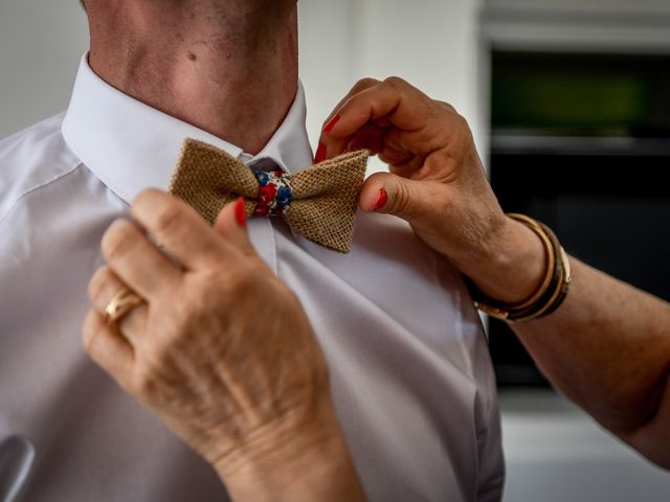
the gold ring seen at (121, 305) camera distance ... 0.537 metres.
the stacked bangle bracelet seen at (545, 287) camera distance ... 0.777 metres.
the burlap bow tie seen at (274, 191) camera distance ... 0.659 metres.
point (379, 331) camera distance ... 0.720 metres.
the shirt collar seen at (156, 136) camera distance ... 0.663 metres.
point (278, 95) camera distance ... 0.704 metres.
